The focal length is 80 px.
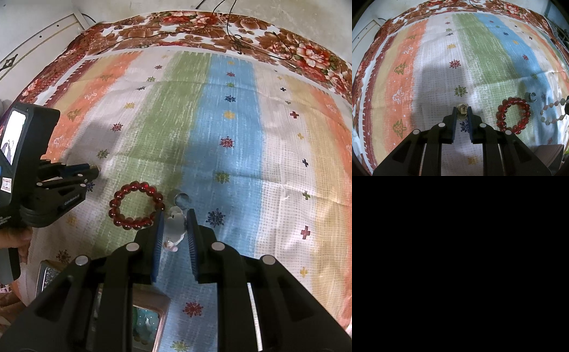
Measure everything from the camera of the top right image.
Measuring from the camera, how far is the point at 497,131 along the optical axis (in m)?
0.068

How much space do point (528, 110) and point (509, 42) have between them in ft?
0.646

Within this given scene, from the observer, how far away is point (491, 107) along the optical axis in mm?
127

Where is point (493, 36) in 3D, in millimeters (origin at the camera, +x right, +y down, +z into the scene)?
(92, -156, 199)

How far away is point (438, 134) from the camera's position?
0.065 metres

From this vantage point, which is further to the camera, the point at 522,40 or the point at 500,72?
the point at 522,40

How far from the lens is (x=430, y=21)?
261mm

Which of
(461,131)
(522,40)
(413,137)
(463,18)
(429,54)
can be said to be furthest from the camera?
(463,18)

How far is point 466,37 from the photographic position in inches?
7.72

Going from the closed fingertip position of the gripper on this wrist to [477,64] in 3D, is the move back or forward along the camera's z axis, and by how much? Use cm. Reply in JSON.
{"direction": "forward", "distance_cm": 2.8}

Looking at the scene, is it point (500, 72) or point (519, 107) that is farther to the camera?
point (500, 72)

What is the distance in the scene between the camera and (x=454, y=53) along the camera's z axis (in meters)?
0.171

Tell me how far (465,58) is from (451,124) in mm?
131

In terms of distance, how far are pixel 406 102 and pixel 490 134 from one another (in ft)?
0.484

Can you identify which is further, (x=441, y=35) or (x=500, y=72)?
(x=441, y=35)

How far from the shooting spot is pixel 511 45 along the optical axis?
0.184 metres

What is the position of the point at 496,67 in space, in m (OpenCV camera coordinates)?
(0.069, -0.045, 0.156)

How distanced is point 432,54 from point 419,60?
0.114ft

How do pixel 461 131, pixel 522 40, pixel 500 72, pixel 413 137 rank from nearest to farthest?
pixel 413 137 → pixel 461 131 → pixel 500 72 → pixel 522 40

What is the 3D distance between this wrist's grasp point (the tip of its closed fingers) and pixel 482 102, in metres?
0.037

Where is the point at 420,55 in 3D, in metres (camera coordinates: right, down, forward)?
(-0.103, -0.085, 0.174)

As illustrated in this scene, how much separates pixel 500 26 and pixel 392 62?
412 mm

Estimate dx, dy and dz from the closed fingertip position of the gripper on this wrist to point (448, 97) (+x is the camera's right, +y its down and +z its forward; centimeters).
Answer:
(-2.2, -2.1, 0.4)

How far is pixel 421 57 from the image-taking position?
170 millimetres

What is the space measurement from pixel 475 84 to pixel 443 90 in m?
0.056

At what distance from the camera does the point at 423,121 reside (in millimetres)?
119

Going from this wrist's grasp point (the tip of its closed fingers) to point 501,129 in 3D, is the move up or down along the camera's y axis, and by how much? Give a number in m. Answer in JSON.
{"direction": "down", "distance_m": 0.029}
